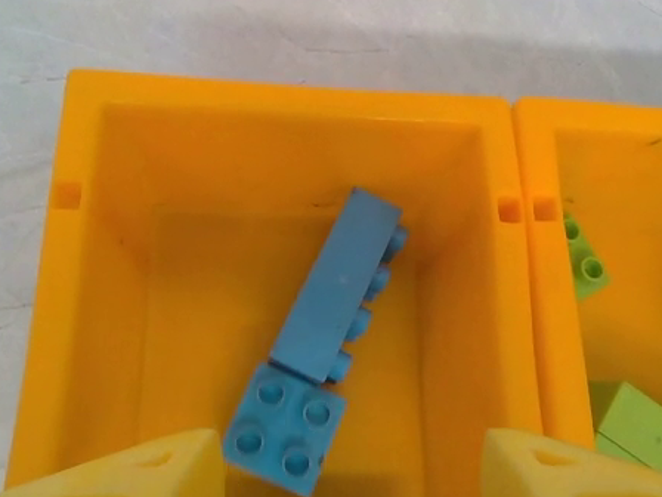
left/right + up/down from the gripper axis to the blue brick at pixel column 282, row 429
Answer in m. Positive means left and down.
[+0.02, +0.06]
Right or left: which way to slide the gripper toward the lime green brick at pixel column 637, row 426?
right
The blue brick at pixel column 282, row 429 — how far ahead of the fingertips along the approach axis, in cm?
7
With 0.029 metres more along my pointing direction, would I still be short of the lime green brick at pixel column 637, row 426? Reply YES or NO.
YES
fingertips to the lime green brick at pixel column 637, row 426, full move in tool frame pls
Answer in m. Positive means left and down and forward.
[-0.09, +0.06, +0.07]
